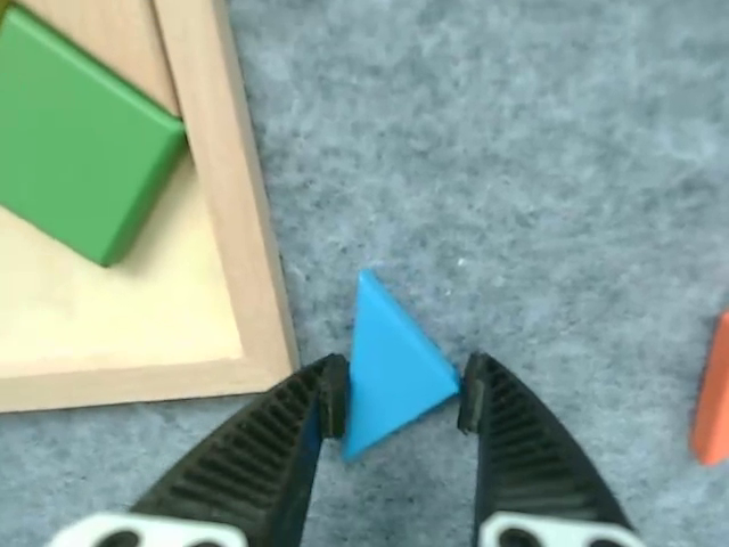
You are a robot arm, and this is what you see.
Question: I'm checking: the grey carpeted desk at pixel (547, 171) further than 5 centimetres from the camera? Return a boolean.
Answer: True

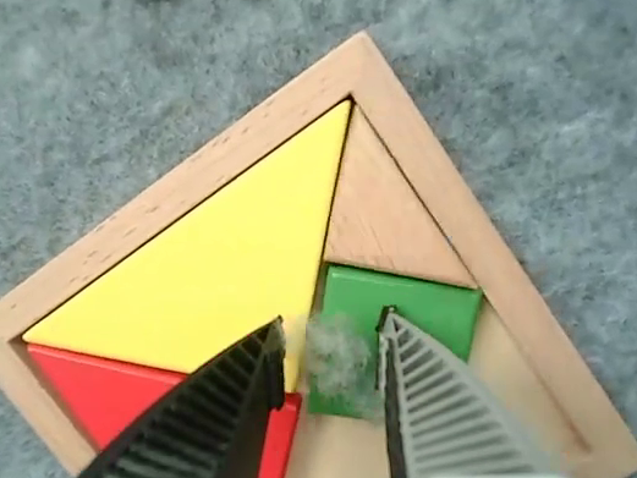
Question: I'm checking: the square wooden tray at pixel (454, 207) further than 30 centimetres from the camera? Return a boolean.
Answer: False

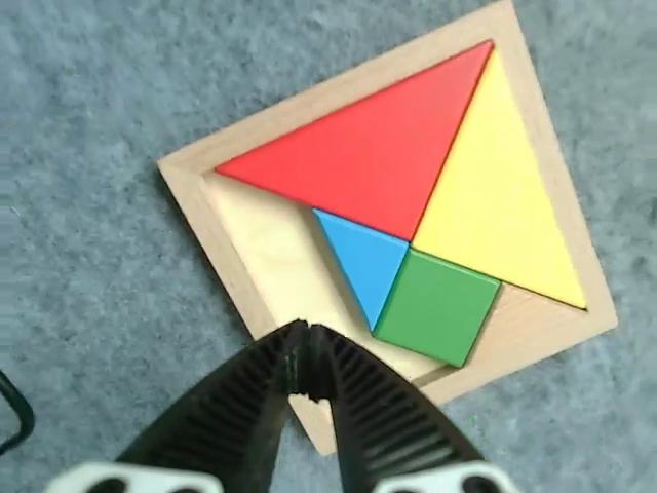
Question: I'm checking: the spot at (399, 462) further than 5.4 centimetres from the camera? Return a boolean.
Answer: True

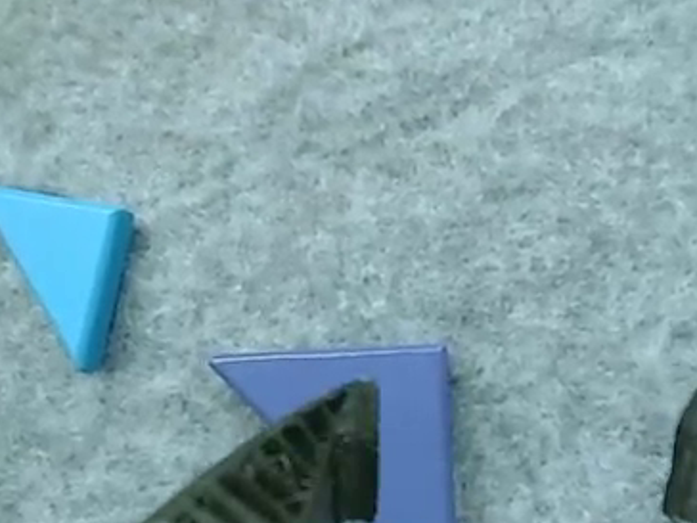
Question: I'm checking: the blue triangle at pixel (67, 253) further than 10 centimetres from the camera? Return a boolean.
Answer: True

